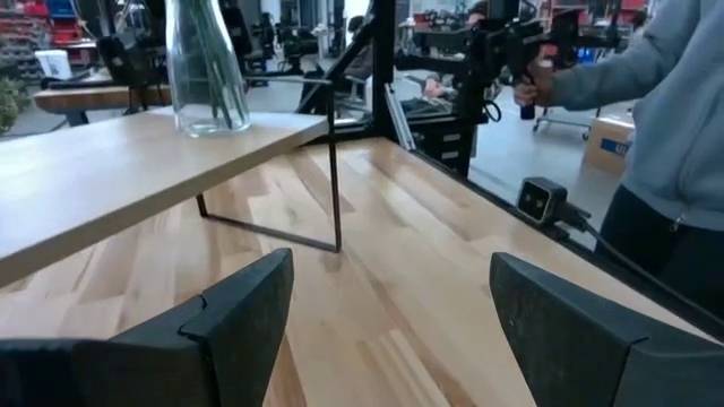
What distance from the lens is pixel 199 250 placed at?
413 mm

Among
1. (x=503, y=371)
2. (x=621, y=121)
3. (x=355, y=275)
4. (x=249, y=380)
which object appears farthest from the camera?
(x=621, y=121)

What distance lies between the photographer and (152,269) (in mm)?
379

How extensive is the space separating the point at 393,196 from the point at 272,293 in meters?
0.460

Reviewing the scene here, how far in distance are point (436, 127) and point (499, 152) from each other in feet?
9.575

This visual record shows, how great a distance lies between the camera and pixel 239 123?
0.309 metres

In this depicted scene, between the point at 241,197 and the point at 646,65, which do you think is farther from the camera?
the point at 646,65

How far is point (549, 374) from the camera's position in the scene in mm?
79

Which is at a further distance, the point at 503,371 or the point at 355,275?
the point at 355,275

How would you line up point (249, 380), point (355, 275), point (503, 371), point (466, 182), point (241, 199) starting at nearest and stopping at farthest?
point (249, 380) < point (503, 371) < point (355, 275) < point (241, 199) < point (466, 182)

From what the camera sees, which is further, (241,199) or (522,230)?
(241,199)

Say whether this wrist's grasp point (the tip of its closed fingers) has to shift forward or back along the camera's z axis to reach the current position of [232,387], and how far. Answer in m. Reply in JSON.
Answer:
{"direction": "back", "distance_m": 0.041}

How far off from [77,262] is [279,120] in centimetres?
27.3

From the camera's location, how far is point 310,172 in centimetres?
62.6

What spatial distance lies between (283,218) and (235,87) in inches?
8.37

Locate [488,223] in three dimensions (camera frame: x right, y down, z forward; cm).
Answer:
(15.8, 2.2, 46.8)

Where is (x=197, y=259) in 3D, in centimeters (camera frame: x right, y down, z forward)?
(-18.2, 5.8, 39.8)

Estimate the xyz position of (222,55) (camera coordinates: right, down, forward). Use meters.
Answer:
(-0.113, -0.119, 0.289)

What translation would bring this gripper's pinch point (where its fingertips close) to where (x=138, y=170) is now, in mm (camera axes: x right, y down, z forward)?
(-150, -42, 115)

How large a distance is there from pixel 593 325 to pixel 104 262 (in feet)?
1.491

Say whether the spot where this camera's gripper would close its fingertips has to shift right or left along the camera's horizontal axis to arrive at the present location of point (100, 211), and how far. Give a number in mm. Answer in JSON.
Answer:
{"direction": "left", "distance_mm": 138}

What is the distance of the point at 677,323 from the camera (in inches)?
12.28

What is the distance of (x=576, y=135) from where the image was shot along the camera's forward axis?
3.992m

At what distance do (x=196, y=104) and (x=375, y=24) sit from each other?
1.738 feet

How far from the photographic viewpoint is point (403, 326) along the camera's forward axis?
1.024ft

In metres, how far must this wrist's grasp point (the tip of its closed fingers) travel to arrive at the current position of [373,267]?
0.281

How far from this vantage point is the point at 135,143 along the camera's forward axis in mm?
275
